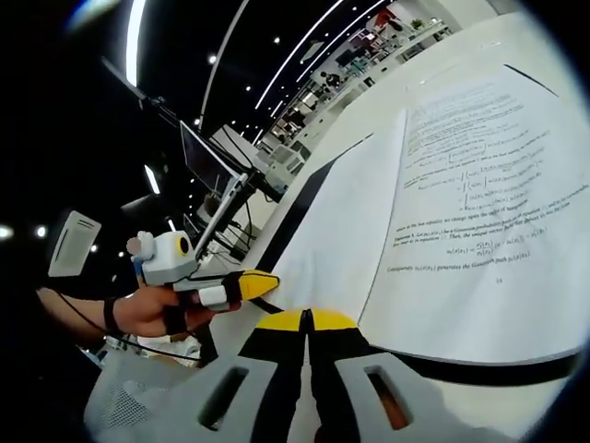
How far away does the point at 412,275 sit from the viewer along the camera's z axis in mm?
91

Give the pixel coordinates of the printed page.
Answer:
(479, 212)

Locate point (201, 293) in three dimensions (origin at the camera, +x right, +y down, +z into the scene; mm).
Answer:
(-116, 77, 192)

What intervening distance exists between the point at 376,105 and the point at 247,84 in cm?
474.4

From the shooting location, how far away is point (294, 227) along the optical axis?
32.7 centimetres

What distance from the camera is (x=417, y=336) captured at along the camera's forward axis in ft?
0.22

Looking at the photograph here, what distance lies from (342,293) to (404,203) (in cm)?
8.0

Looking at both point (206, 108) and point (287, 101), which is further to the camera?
point (287, 101)

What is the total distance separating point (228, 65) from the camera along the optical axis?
264.3cm

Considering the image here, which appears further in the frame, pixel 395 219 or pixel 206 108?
pixel 206 108

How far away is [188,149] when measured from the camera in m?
0.52

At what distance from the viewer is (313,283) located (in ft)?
0.55

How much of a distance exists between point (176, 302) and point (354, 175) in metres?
0.28

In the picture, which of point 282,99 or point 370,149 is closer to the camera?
point 370,149

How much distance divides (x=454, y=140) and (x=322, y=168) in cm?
33.0

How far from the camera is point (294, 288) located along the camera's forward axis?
192mm

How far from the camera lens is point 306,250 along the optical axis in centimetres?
22.6

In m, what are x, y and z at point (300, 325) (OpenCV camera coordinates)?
(-0.001, 0.048, 0.087)
